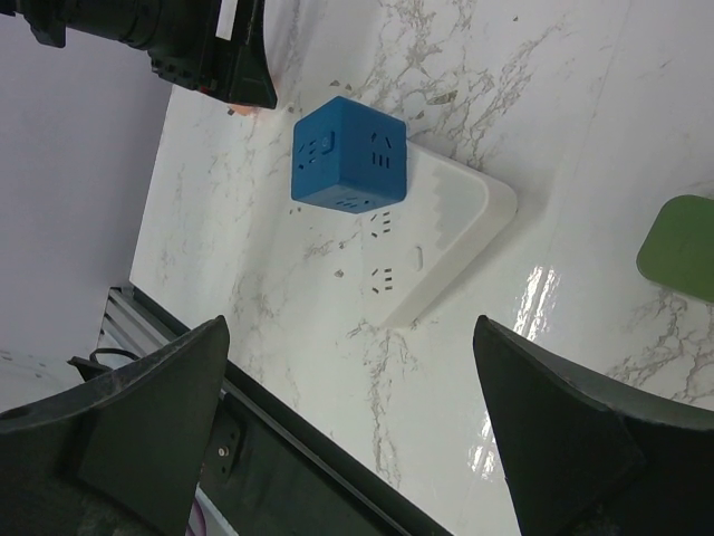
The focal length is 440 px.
Measured at the fingertips, my distance to the blue cube socket at <348, 145> is 0.16 m.
